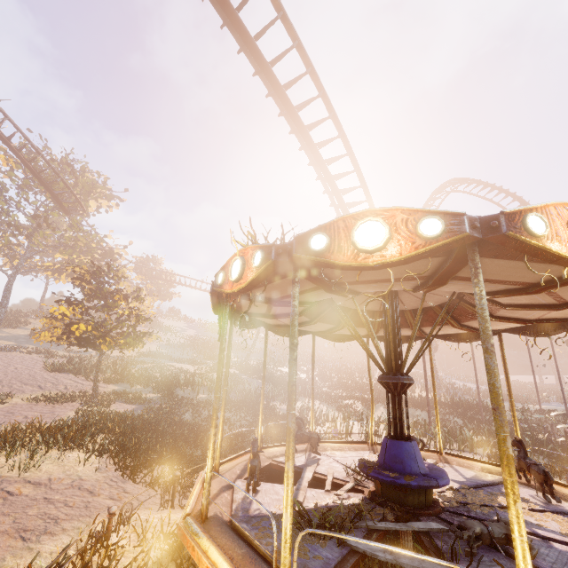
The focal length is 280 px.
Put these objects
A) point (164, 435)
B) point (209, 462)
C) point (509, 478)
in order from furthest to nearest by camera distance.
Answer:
point (164, 435), point (209, 462), point (509, 478)

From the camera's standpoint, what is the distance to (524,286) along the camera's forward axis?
12.7 ft

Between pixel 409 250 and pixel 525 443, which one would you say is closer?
pixel 409 250

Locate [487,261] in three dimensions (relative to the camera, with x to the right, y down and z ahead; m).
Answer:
(2.34, -0.26, 3.26)

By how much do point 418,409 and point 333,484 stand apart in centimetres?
2195

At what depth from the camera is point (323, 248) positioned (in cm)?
316

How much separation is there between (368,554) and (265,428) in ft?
36.1

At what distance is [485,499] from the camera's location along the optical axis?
5.49 meters

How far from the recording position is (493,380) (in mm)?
2496

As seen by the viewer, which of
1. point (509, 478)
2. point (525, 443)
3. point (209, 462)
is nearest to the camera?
point (509, 478)

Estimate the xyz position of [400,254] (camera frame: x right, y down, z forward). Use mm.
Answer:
(1171, -298, 2850)

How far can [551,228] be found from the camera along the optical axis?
8.86 feet

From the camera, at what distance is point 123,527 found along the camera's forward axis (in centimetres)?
532

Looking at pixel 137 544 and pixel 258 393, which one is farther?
pixel 258 393

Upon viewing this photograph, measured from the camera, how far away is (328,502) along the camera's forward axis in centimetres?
498

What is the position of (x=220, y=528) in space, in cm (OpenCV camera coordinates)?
(-87, 334, 388)

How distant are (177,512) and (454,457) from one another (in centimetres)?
742

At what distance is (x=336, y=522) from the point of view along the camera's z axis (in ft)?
13.1

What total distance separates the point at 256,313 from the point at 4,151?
30.4 meters

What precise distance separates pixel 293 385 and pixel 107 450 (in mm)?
7882

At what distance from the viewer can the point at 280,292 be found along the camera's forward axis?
487 cm

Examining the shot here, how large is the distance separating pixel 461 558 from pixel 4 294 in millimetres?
35269
